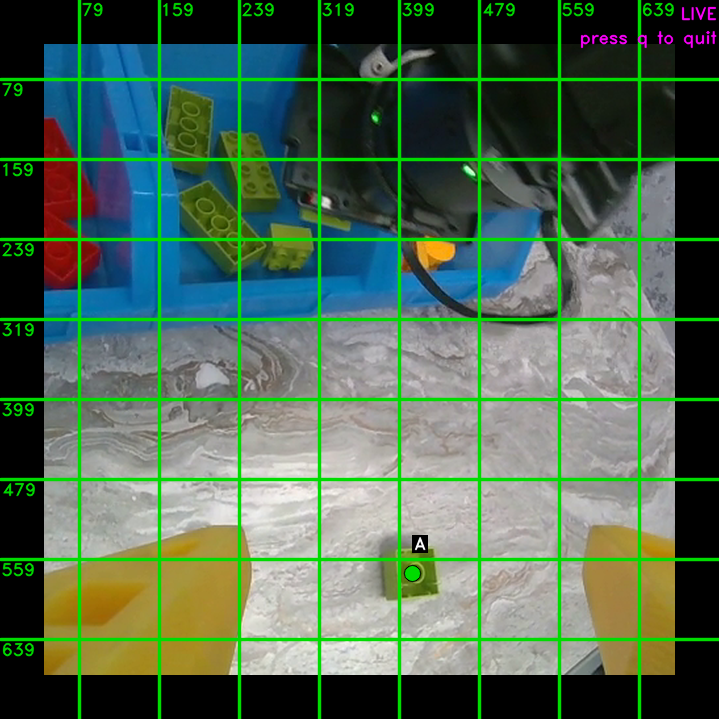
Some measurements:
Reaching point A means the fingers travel 0.00 m left, 0.21 m down and 0.19 m forward.
